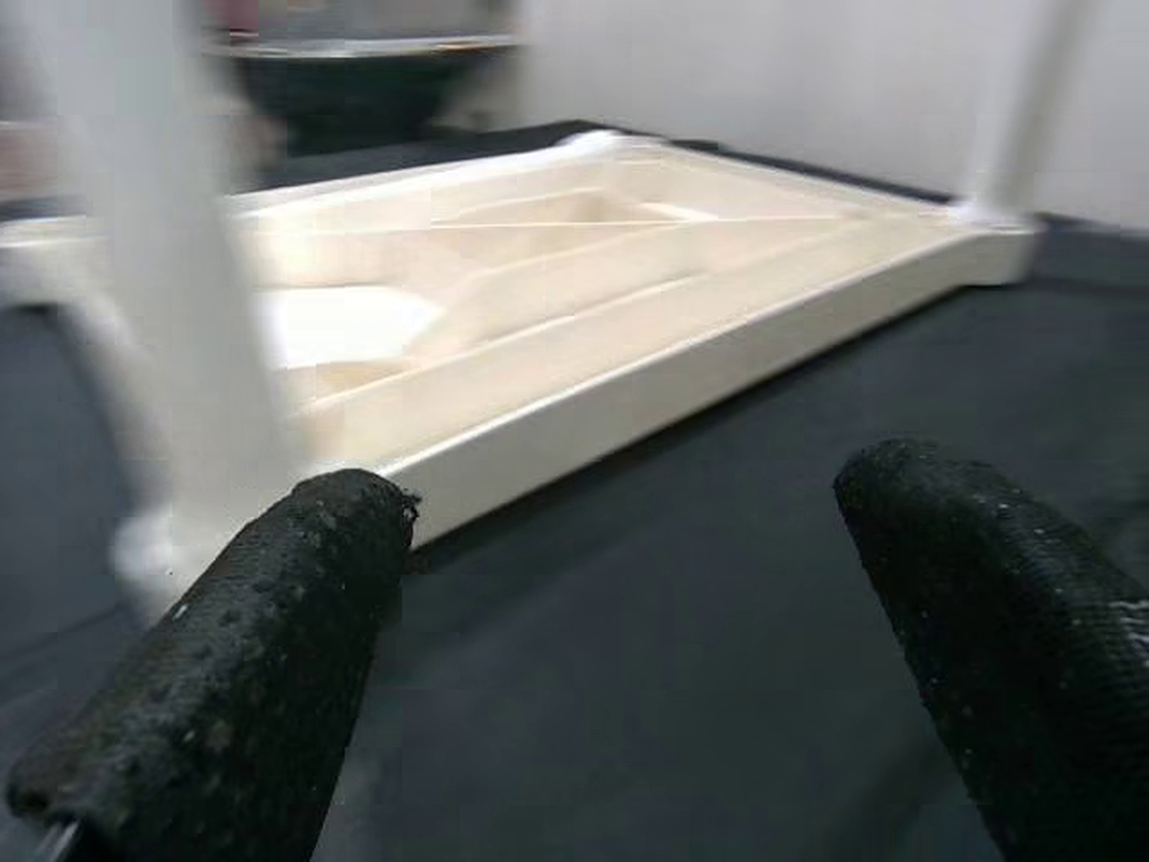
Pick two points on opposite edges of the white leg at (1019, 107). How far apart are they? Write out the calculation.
Real size ~ 4.3 cm
Opposite edges: (985, 97), (1054, 118)
Size in pixels = sqrt((1054 - 985)**2 + (118 - 97)**2) = 72 px
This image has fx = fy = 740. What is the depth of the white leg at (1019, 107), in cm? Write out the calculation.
Distance from the camera = focal length * real size / size in pixels = 740 * 4.3 / 72 = 44.2 cm
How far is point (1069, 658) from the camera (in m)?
0.061
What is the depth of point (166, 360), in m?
0.187
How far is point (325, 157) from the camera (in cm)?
70.8
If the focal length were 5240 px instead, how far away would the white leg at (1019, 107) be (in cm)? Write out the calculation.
Distance from the camera = focal length * real size / size in pixels = 5240 * 4.3 / 72 = 312.9 cm
